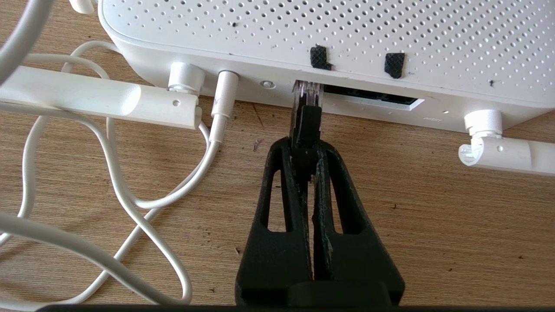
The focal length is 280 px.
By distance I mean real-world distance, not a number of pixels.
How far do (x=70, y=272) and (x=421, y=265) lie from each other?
154 mm

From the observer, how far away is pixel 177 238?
0.405ft

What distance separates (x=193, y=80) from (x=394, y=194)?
0.351ft

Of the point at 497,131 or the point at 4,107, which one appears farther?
the point at 497,131

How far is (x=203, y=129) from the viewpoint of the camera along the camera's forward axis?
0.13 metres

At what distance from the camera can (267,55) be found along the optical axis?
11.0 cm

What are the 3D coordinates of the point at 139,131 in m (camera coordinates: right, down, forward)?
(-0.067, -0.015, 0.134)

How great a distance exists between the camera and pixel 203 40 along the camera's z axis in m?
0.11

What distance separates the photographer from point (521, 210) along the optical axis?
0.14 metres

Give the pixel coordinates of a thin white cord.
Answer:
[120, 191]

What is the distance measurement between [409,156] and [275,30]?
0.09 metres

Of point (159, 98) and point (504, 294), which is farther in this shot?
point (504, 294)

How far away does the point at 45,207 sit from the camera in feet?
0.40

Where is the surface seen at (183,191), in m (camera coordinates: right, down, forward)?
(-0.036, 0.011, 0.106)

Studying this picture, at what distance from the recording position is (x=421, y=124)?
0.479 feet

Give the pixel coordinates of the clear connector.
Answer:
[307,93]

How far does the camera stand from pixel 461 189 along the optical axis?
144mm

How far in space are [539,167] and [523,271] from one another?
0.05 meters

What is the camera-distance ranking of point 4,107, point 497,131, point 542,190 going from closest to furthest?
point 4,107 → point 497,131 → point 542,190
